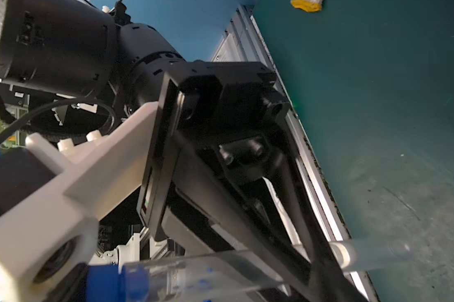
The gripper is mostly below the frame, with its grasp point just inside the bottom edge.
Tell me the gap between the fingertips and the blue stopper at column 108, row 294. Looks like 3.0 centimeters.
